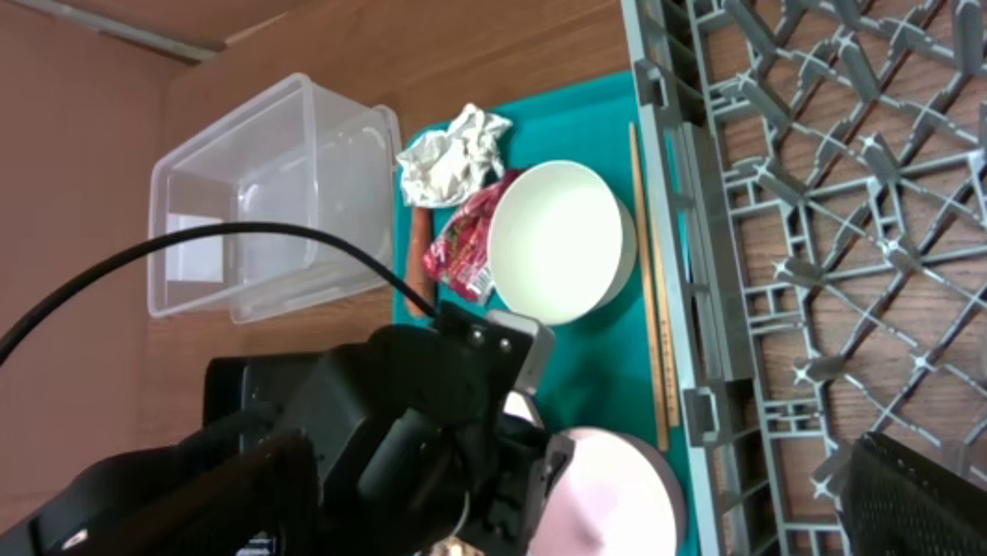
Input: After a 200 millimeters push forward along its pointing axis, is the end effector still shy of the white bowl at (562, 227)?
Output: Yes.
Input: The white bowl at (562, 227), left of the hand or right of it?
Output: Left.
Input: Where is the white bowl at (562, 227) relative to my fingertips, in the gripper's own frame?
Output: Left by 15 millimeters, then down by 101 millimeters, then forward by 331 millimeters.
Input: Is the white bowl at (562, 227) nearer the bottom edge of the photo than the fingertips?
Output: No.
